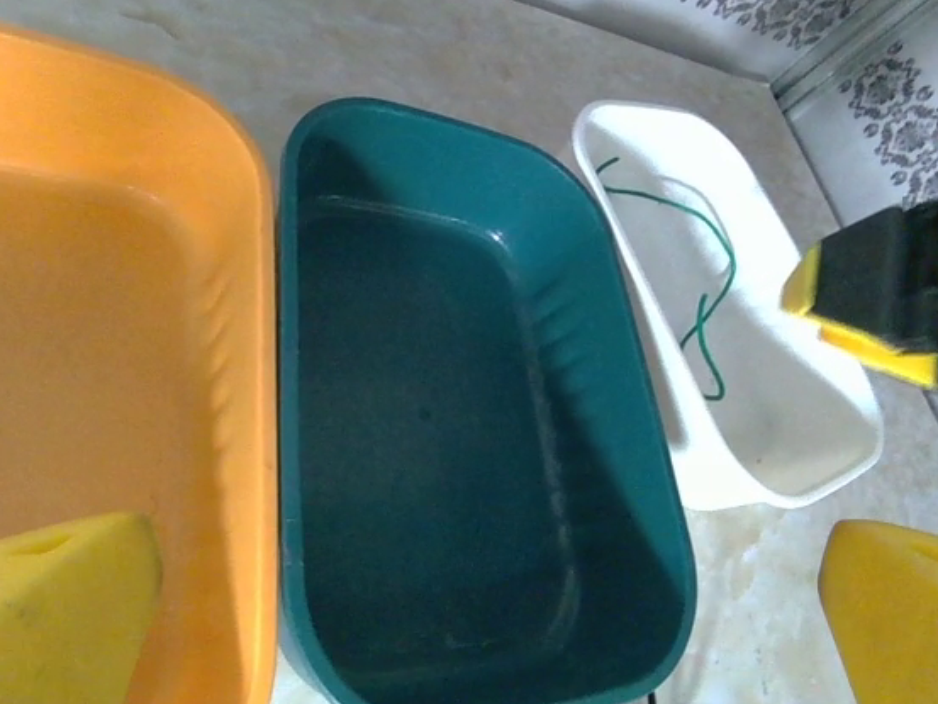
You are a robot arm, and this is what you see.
is the white bin at pixel column 767, row 438 farther than 7 inches from the gripper fingertips, measured straight-line? Return a boolean.
true

For a robot that picked up the white bin at pixel column 767, row 438, which way would it carry it to reach the teal bin at pixel column 462, row 404, left or right in the frame?
left

State whether the orange bin at pixel column 106, row 319 appears to the right or left of the fingertips in the image.
left

